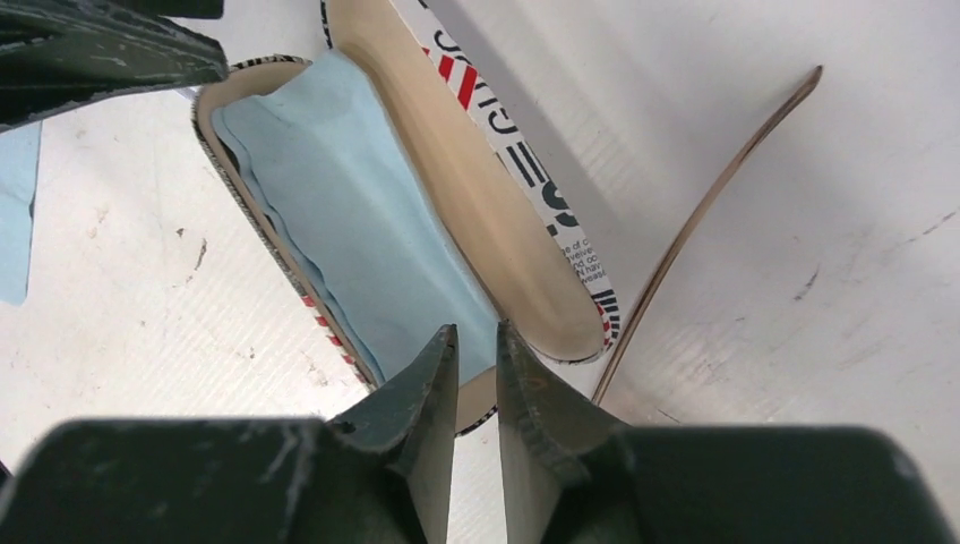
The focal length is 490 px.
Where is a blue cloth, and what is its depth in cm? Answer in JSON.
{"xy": [328, 175], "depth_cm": 18.2}
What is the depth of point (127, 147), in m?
0.245
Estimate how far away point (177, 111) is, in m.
0.232
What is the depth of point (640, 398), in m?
0.191
